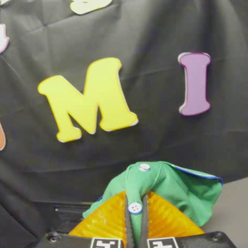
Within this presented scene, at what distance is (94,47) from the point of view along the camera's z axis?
587 millimetres

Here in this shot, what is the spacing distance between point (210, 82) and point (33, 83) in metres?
0.743

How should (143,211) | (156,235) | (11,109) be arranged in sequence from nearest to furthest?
(156,235) → (143,211) → (11,109)

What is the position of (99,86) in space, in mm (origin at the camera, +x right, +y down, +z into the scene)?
(-96, -163, 631)

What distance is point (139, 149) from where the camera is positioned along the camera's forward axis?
707 mm

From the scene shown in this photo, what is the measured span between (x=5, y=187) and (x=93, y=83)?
0.955 m

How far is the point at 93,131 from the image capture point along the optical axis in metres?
0.689

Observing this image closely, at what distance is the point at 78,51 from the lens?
59.4cm

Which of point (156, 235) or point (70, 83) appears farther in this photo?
point (70, 83)

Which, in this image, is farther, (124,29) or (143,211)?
(124,29)

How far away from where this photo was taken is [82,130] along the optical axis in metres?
0.691

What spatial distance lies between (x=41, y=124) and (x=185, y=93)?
2.050 feet

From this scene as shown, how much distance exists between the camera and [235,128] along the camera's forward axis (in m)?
0.630

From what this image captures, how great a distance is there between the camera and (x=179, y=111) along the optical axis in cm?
65.0

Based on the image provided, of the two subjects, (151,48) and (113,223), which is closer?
(113,223)

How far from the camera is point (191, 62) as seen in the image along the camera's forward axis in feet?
1.912

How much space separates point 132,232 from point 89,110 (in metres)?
0.611

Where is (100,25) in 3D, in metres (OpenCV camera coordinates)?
(-0.101, -0.442, 0.559)

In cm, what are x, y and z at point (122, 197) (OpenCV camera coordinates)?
(-0.2, 6.6, 12.4)

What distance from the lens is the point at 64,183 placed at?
78.6 centimetres

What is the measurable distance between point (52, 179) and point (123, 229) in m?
0.832

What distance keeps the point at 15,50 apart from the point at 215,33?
0.891 metres

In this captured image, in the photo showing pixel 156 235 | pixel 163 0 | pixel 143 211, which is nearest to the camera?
pixel 156 235
